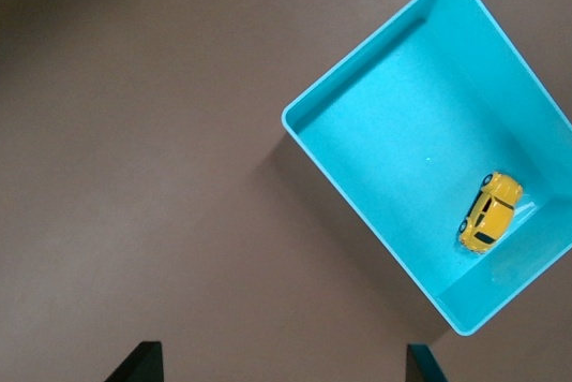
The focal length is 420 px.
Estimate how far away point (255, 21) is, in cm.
50.7
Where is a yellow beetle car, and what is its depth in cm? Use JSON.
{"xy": [486, 222], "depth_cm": 51.4}
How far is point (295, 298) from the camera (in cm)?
53.9
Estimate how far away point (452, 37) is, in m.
0.499
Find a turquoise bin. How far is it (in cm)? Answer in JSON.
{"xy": [434, 104], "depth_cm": 53.3}
